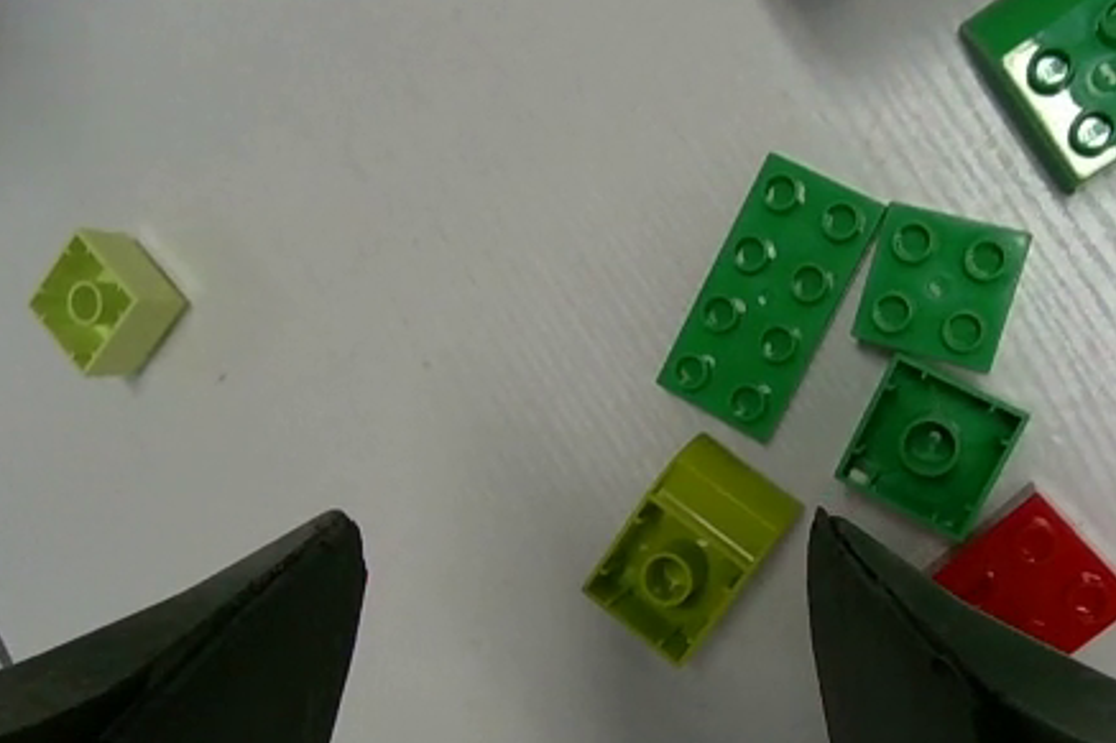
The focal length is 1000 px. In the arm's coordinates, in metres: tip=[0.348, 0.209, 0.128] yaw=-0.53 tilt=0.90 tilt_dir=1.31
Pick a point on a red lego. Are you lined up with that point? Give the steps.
Red lego: at (1025, 570)
Going straight down, the gripper lands at: (727, 481)
Offset right in the image ≈ 0.068 m
Offset up in the image ≈ -0.017 m
Image right, in the arm's axes = (cos(yaw), sin(yaw)) = (cos(-0.53), sin(-0.53)) = (0.863, -0.506)
Image up, in the arm's axes = (-sin(yaw), cos(yaw)) = (0.506, 0.863)
Move = offset right * image right + offset up * image up = 0.068 * (0.863, -0.506) + (-0.017) * (0.506, 0.863) = (0.050, -0.049) m
New position = tip + move = (0.348, 0.209) + (0.050, -0.049) = (0.398, 0.160) m
Length of the move = sqrt(0.050^2 + (-0.049)^2) = 0.070 m
Lined up (within 0.02 m)? 0.070 >= 0.02, so no
